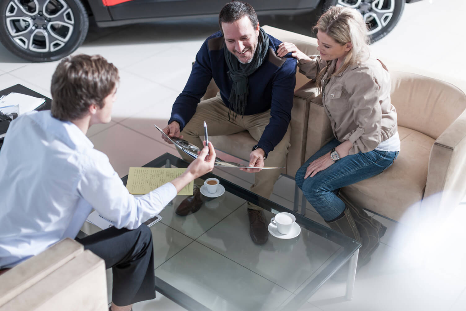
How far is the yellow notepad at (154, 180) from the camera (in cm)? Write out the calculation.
Endpoints: (127, 181), (193, 182)
True span ≈ 31.5 cm
Span in the image = √((193 - 127)² + (182 - 181)²) = 66 px
Focal length ≈ 1120 px
Depth = focal length · true span / span in the image = 1120 · 31.5 / 66 = 534.5 cm
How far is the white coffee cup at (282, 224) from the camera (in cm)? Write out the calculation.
Endpoints: (271, 221), (295, 221)
True span ≈ 10.9 cm
Span in the image = 295 - 271 = 24 px
Depth = focal length · true span / span in the image = 1120 · 10.9 / 24 = 508.7 cm
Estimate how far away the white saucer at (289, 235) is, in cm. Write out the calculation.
Endpoints: (268, 230), (301, 230)
True span ≈ 15.2 cm
Span in the image = 301 - 268 = 33 px
Depth = focal length · true span / span in the image = 1120 · 15.2 / 33 = 515.9 cm
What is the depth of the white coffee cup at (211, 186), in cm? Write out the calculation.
Endpoints: (211, 177), (211, 193)
True span ≈ 7.6 cm
Span in the image = 193 - 177 = 16 px
Depth = focal length · true span / span in the image = 1120 · 7.6 / 16 = 532.0 cm
